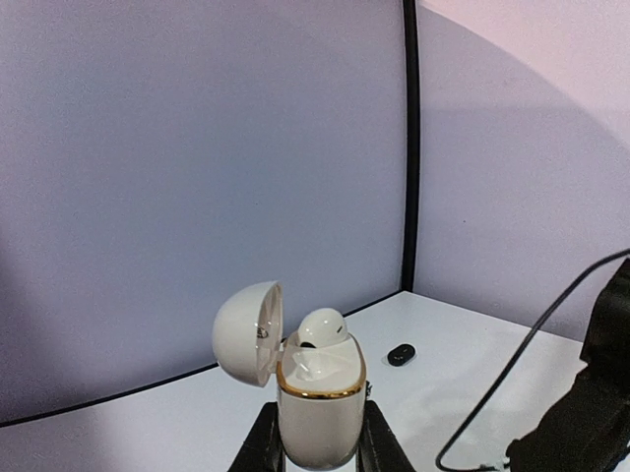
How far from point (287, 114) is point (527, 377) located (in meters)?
0.71

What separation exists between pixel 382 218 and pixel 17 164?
85.3cm

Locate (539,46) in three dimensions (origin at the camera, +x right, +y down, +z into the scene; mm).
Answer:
(572, -470, 602)

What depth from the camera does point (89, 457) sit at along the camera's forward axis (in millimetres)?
344

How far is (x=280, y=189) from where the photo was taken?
2.248ft

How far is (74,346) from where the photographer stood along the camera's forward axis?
46.0 centimetres

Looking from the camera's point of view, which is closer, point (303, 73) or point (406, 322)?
point (303, 73)

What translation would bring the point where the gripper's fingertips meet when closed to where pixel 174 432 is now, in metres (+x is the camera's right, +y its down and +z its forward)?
(-0.206, 0.244, 0.337)

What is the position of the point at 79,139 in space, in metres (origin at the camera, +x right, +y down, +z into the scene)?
(-0.351, -0.151, 0.422)

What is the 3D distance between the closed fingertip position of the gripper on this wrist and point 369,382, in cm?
52.6

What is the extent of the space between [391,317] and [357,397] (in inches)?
30.97

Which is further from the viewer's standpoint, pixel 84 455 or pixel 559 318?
pixel 559 318

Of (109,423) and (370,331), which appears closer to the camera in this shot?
(109,423)

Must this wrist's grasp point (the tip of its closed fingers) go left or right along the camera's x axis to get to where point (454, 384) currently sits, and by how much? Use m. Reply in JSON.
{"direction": "right", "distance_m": 0.261}

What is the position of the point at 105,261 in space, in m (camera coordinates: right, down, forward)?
(-0.330, 0.039, 0.484)

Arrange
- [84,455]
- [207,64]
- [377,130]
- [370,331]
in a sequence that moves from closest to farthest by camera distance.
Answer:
1. [84,455]
2. [207,64]
3. [370,331]
4. [377,130]

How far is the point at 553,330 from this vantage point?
0.70 m

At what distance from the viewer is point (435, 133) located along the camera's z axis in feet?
2.93

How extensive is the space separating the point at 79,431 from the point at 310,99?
0.77 meters

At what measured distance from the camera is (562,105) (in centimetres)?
60.3

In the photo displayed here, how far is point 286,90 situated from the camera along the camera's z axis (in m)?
0.65

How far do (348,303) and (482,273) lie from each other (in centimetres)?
38.6

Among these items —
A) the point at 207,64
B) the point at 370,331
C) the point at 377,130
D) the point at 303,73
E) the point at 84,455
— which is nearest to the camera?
the point at 84,455

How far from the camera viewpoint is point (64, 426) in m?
0.39

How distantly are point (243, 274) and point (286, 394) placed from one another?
1.968 ft

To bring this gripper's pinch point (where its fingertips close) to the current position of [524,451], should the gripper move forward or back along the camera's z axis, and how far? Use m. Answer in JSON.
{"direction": "forward", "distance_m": 0.059}

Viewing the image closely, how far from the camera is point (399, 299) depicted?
0.94m
